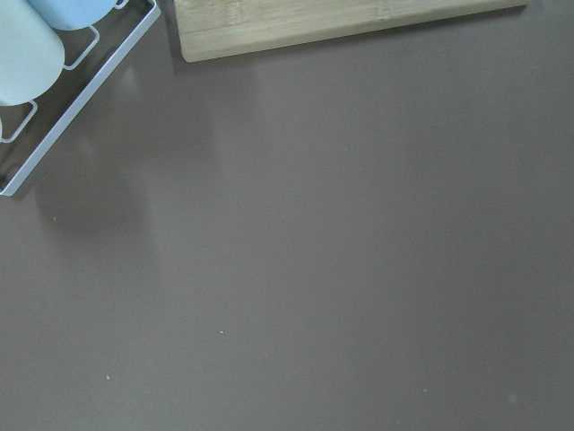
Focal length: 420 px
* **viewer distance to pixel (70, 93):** 0.39 m
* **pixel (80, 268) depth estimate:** 0.38 m
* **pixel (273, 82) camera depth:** 0.39 m
